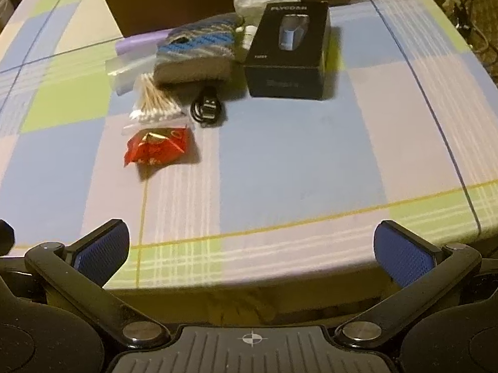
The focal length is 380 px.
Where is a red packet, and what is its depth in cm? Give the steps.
Pixel: (156, 147)
Endpoints: (156, 128), (156, 165)
Apparent size = 165 - 128 = 37 px
Physical size ≈ 3.8 cm
Depth = focal length * physical size / apparent size = 380 * 3.8 / 37 = 39.0 cm
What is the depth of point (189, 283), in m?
0.29
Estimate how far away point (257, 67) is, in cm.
38.1
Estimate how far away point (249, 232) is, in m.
0.32
